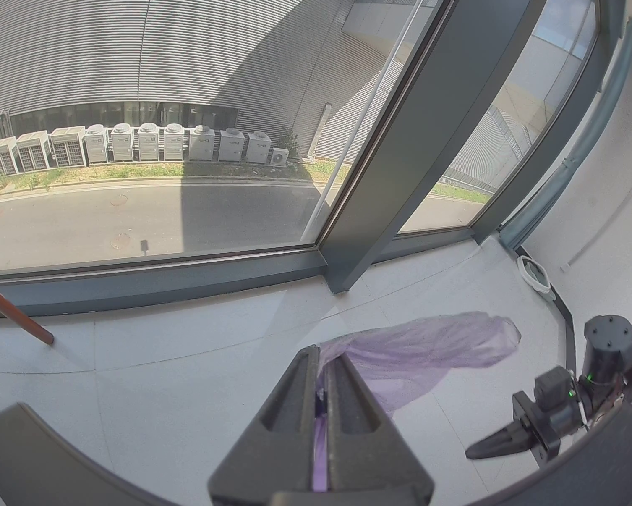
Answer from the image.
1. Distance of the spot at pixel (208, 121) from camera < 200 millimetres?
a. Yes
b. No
b.
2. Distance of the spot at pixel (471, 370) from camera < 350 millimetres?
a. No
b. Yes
a.
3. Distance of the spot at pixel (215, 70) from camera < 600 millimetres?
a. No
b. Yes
b.
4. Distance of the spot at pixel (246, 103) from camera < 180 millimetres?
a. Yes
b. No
b.
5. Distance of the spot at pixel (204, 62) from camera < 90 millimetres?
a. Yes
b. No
b.
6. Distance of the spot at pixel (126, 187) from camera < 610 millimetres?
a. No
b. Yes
b.
